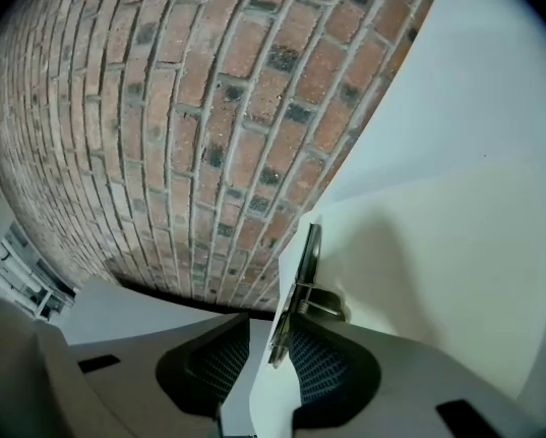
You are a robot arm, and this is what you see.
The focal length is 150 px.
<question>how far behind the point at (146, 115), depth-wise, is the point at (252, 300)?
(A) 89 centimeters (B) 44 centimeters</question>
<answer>B</answer>
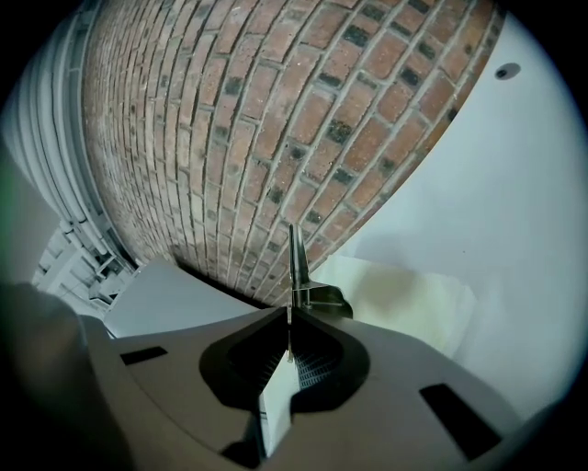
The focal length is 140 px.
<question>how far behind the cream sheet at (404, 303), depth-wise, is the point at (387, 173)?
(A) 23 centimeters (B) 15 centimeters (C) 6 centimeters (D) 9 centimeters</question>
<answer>B</answer>
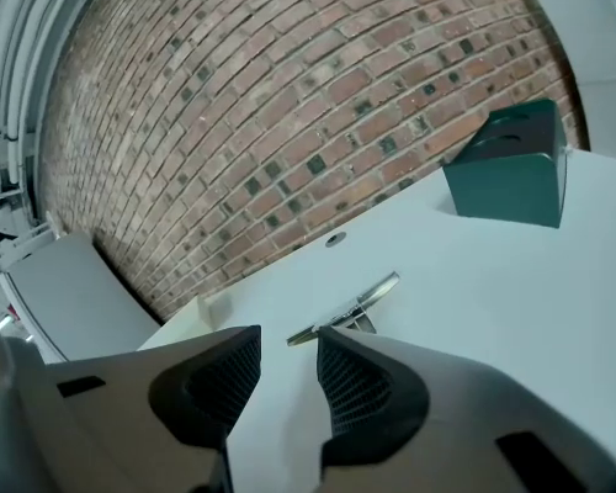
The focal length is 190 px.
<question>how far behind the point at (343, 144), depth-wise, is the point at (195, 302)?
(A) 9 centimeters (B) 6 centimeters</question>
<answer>A</answer>
